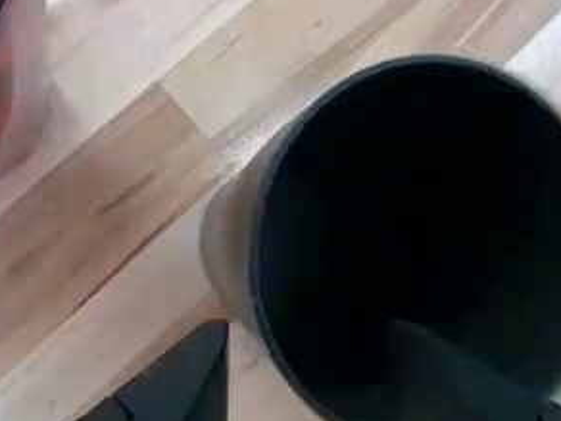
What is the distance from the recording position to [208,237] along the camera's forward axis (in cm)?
23.3

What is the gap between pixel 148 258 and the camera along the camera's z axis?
23.5 cm

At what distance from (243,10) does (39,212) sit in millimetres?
110

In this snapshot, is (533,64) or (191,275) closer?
(191,275)

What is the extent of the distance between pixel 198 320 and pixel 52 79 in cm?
10.5

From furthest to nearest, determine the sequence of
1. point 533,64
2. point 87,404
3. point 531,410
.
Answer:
point 533,64
point 87,404
point 531,410

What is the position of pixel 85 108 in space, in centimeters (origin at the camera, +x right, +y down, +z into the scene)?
(-7.3, -3.8, 23.1)

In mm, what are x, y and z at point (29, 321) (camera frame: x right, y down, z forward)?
(-92, 41, 224)

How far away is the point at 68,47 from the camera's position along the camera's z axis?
0.754ft

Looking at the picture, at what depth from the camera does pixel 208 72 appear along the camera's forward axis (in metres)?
0.24

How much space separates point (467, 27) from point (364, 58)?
0.05 m

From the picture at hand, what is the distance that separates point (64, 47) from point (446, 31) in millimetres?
156

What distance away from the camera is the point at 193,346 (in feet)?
0.29

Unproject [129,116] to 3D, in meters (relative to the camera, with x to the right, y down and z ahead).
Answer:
(-0.057, -0.035, 0.234)

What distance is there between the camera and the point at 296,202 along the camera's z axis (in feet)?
0.79

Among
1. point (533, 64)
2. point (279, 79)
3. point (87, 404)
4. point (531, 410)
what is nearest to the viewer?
point (531, 410)

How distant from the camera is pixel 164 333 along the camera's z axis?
0.772 ft

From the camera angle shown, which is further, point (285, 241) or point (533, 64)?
point (533, 64)

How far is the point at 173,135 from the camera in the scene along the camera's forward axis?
23.8cm

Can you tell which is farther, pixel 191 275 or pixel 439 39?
pixel 439 39

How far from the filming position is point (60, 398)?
22.5cm

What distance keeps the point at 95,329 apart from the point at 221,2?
0.13m

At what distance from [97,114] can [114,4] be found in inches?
1.64
